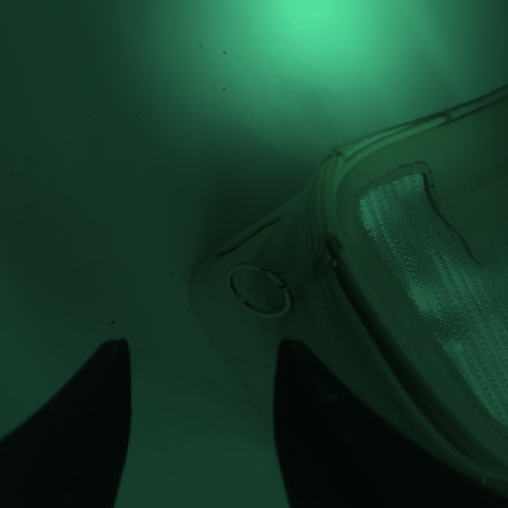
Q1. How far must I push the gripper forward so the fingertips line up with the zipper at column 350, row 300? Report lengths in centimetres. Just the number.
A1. 6.6

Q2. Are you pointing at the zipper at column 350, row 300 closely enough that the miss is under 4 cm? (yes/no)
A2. no

